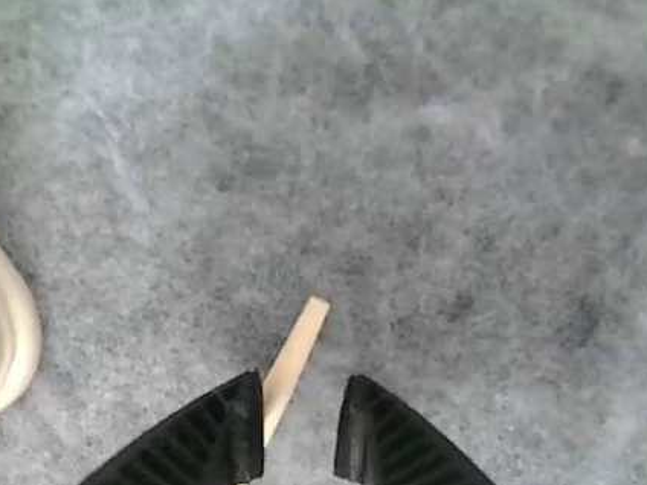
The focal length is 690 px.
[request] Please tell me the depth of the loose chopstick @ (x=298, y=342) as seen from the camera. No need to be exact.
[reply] Roughly 12 cm
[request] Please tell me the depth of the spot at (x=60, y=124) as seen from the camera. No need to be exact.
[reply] Roughly 12 cm
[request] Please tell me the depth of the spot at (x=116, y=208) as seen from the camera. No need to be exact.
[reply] Roughly 12 cm
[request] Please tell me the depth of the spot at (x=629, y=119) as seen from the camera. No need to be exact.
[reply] Roughly 11 cm
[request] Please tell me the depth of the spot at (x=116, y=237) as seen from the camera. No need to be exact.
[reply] Roughly 12 cm
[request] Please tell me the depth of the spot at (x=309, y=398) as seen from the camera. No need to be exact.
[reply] Roughly 12 cm
